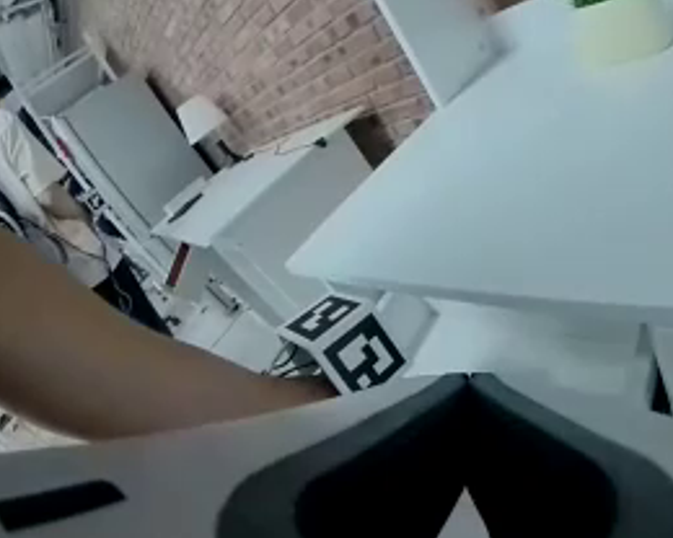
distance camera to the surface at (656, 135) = 0.225 m
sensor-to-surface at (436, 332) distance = 0.541 m
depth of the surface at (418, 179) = 0.445 m
